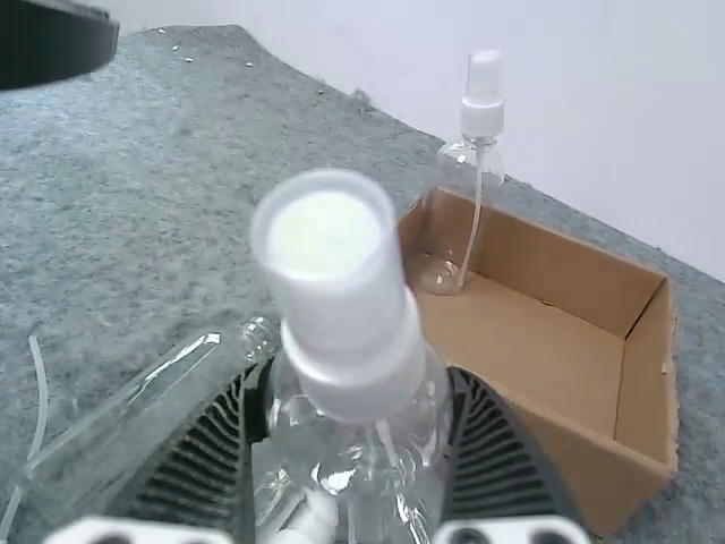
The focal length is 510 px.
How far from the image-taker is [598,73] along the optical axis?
0.417 m

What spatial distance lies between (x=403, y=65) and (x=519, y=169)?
164mm

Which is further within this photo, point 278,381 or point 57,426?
point 57,426

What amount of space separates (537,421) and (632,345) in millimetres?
133

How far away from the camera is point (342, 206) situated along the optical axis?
0.081 metres

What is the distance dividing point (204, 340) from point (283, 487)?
94mm

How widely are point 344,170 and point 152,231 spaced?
17.7cm

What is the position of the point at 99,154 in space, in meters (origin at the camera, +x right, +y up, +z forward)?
(-0.215, 0.093, 0.402)

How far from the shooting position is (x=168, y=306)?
291 millimetres

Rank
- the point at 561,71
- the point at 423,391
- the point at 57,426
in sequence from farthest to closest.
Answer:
1. the point at 561,71
2. the point at 57,426
3. the point at 423,391

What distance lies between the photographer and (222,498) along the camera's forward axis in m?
0.085

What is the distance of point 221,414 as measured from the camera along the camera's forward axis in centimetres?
10.3

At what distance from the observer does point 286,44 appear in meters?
0.629

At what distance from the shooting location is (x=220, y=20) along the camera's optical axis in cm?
69.1

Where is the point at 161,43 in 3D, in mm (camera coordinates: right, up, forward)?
(-253, 274, 612)

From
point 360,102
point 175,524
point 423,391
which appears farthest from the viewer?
point 360,102

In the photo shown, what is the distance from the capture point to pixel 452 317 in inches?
12.85

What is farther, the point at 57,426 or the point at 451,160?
the point at 451,160

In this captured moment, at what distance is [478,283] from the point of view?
1.170ft

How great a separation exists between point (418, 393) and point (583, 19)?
40.9 cm

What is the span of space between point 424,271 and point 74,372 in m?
0.214

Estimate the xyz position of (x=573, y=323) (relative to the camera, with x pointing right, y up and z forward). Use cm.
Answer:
(13.3, -3.4, 34.1)

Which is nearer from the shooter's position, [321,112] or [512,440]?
[512,440]
